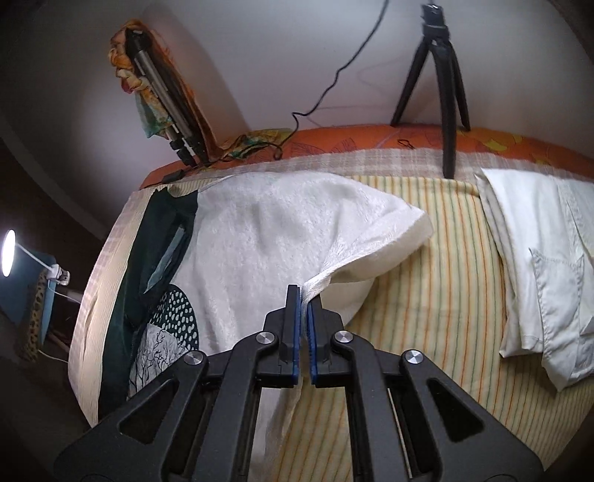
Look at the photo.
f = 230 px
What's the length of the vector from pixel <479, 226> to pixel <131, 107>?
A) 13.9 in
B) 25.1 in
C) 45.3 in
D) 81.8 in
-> B) 25.1 in
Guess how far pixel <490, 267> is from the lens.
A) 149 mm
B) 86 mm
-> A) 149 mm
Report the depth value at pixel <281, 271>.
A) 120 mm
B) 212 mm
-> B) 212 mm
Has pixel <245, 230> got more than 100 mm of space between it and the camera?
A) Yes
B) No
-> A) Yes
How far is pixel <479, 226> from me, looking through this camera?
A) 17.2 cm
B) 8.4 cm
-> A) 17.2 cm
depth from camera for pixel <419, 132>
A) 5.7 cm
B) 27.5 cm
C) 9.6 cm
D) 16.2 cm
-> B) 27.5 cm
